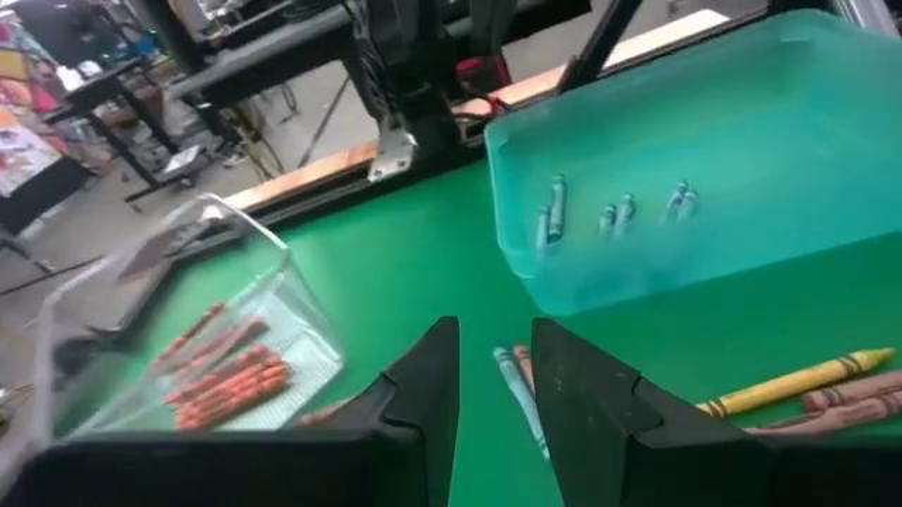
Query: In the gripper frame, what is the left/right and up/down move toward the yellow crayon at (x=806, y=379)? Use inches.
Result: 5.8 inches to the right, 2.6 inches down
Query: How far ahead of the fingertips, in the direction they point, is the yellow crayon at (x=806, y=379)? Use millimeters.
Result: 77 millimeters
